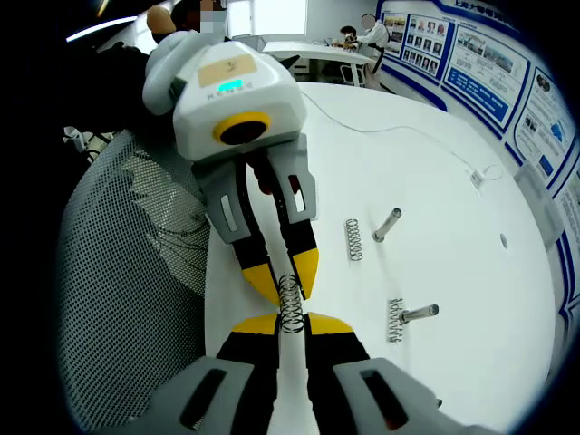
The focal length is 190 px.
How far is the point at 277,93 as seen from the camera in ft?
0.22

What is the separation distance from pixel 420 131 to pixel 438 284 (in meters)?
0.45

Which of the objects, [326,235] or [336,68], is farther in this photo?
[336,68]

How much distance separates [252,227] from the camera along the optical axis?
137 mm

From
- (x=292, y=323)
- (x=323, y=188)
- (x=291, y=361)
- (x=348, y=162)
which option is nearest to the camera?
(x=292, y=323)

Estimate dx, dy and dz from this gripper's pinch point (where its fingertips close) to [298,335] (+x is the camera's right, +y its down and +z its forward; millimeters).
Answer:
(1, 55, 50)

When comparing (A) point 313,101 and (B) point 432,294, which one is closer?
(B) point 432,294

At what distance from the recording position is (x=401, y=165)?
1.061 ft

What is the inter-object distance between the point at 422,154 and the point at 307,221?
40.0cm

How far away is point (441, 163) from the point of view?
34.5 centimetres

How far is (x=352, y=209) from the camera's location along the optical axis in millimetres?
261

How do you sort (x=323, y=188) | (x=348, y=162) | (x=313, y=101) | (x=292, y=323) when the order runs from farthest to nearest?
(x=313, y=101) → (x=348, y=162) → (x=323, y=188) → (x=292, y=323)

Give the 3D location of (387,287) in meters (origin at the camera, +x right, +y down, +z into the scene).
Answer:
(0.113, 0.077, 0.202)

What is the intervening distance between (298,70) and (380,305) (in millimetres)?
4411

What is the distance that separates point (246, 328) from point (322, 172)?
10.37 inches

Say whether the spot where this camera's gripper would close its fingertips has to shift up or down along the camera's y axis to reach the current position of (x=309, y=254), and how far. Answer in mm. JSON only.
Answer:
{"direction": "up", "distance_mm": 39}

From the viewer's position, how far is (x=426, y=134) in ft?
1.36

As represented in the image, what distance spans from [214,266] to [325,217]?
0.514 ft

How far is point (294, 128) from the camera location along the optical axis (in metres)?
0.10

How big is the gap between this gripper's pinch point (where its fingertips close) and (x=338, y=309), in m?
0.09

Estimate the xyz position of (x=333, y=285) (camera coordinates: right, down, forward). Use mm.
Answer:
(46, 70, 205)

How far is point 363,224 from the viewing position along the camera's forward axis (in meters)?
0.25

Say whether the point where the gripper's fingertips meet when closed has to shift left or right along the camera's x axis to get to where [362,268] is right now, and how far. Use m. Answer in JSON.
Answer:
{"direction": "right", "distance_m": 0.079}

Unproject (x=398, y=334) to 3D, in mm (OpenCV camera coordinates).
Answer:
(122, 129, 170)

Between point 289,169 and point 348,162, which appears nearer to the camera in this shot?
point 289,169

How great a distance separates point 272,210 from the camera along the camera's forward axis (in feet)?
0.84

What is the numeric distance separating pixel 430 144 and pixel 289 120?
0.51 m
